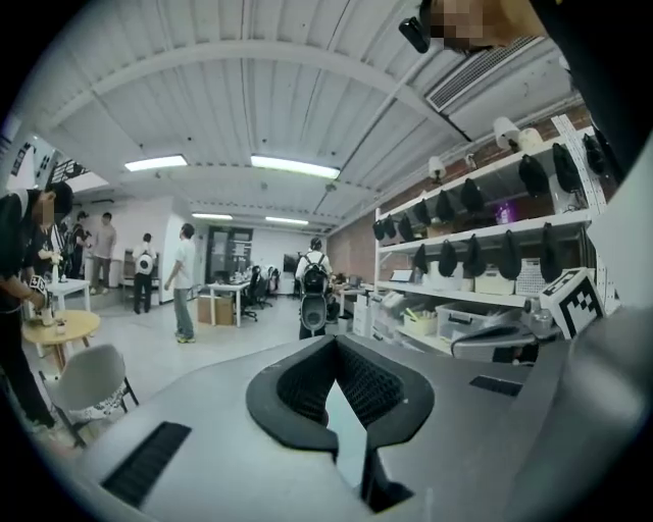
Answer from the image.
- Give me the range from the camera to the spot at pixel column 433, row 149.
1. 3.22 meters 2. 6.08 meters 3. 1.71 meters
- 3. 1.71 meters
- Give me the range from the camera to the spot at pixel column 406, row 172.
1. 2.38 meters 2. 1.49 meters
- 1. 2.38 meters
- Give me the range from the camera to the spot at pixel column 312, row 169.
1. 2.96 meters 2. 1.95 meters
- 2. 1.95 meters
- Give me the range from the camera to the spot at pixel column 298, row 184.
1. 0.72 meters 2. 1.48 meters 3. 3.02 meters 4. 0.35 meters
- 3. 3.02 meters
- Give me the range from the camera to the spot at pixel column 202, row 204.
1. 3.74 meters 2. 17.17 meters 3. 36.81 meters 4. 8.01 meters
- 1. 3.74 meters
